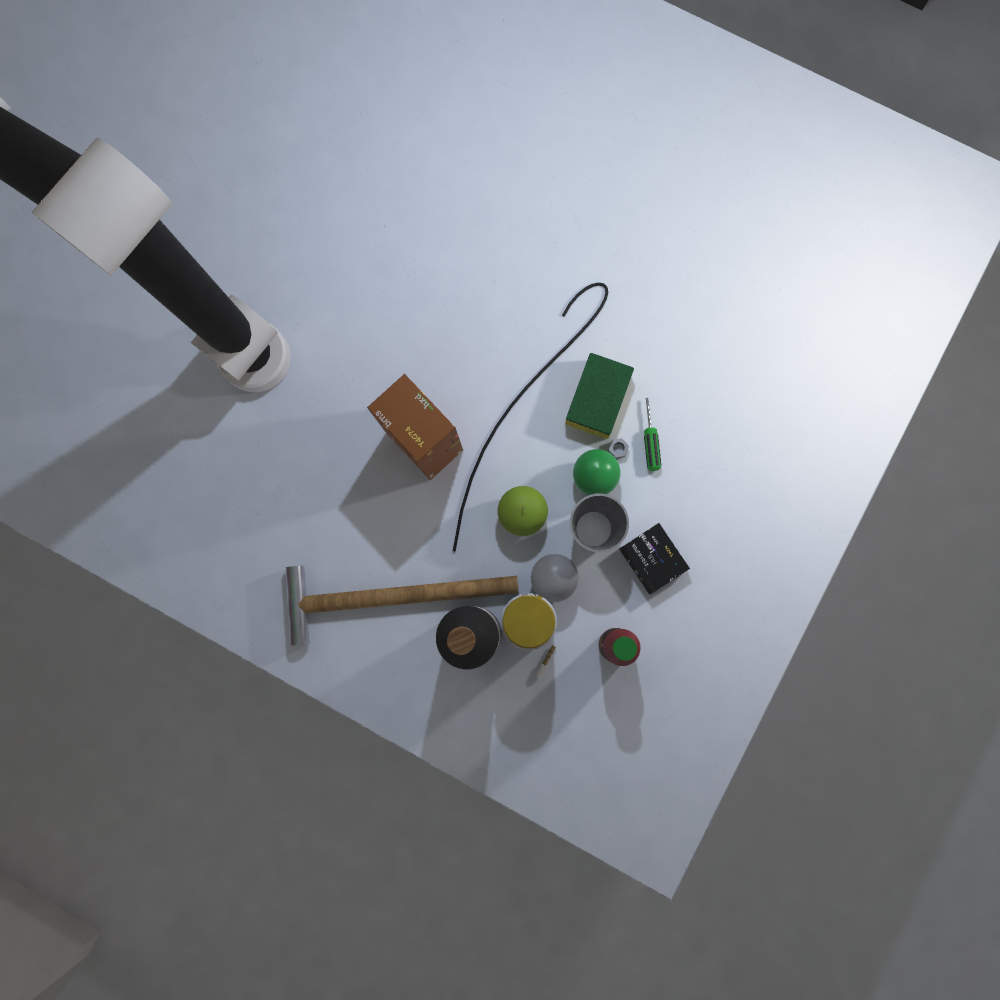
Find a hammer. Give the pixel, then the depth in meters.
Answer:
(379,597), 1.243 meters

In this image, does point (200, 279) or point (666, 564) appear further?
point (666, 564)

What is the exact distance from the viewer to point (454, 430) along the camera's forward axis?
1140 mm

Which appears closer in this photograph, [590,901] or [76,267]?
[76,267]

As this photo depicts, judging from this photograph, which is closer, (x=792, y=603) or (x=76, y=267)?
(x=792, y=603)

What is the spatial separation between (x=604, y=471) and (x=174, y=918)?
5.095 ft

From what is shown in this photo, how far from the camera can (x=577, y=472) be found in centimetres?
123.2

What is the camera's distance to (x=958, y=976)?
6.468 ft

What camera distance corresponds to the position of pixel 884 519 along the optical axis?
209.9 cm

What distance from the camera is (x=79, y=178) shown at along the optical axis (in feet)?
2.45

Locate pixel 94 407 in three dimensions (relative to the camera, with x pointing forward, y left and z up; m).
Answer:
(1.311, 0.599, 0.137)

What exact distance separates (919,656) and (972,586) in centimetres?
20.8

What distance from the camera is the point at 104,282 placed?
1.33m

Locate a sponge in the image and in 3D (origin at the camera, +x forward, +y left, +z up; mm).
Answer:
(599, 395), at (1259, -141, 148)

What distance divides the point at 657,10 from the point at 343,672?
1.11 meters

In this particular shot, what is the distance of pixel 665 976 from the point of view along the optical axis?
1984 millimetres

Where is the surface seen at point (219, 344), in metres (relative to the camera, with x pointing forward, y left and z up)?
(1.132, 0.357, 0.198)

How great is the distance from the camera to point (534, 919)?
200.5 cm

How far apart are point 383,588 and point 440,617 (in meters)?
0.09
